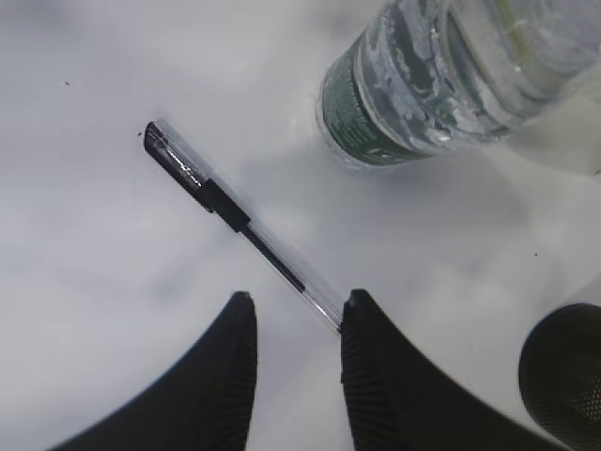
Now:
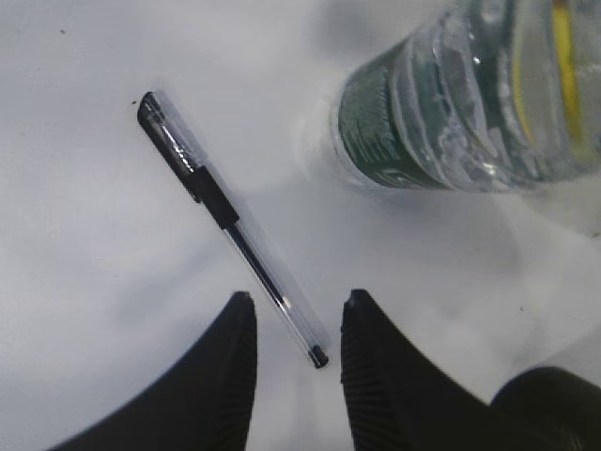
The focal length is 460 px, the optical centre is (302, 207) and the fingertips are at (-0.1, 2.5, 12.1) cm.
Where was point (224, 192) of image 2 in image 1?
[233, 199]
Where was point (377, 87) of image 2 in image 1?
[346, 79]
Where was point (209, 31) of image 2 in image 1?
[195, 57]
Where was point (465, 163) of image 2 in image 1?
[432, 130]
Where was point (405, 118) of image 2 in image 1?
[372, 101]
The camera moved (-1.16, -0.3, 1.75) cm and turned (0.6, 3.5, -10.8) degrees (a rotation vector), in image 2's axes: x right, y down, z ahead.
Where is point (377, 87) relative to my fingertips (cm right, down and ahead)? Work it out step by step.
In image 1: (346, 79)
Lens distortion: small
Without the rotation = (346, 79) rotated by (-0.6, -3.5, 10.8) degrees = (340, 93)
Disparity in x = 340 - 377 = -37 px
Pixels from centre = 340 - 302 = 38 px
Depth = (focal length * move right - pixels from centre * move ahead) / disparity = (460 * (-1.16) - 38 * 1.75) / (-37) = (-533.6 - 66.5) / (-37) = -600.1 / (-37) = 16.2 cm
Right of the camera = (x - centre x) * depth / focal length = (377 - 302) * 16.2 / 460 = 2.6 cm
Down from the camera = (y - centre y) * depth / focal length = (87 - 207) * 16.2 / 460 = -4.2 cm
From the fingertips = (right, down, depth) - fingertips = (2.6, -4.2, 16.2) - (-0.1, 2.5, 12.1) = (2.7, -6.7, 4.1) cm
Is that point where the fingertips would close? no
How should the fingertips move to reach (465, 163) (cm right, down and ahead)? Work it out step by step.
In image 1: (432, 130)
Lens distortion: small
Without the rotation = (432, 130) rotated by (-0.6, -3.5, 10.8) degrees = (414, 159)
Disparity in x = 414 - 465 = -51 px
Pixels from centre = 414 - 302 = 112 px
Depth = (focal length * move right - pixels from centre * move ahead) / disparity = (460 * (-1.16) - 112 * 1.75) / (-51) = (-533.6 - 196) / (-51) = -729.6 / (-51) = 14.3 cm
Right of the camera = (x - centre x) * depth / focal length = (465 - 302) * 14.3 / 460 = 5.1 cm
Down from the camera = (y - centre y) * depth / focal length = (163 - 207) * 14.3 / 460 = -1.4 cm
From the fingertips = (right, down, depth) - fingertips = (5.1, -1.4, 14.3) - (-0.1, 2.5, 12.1) = (5.2, -3.9, 2.2) cm
Is that point where the fingertips would close? no
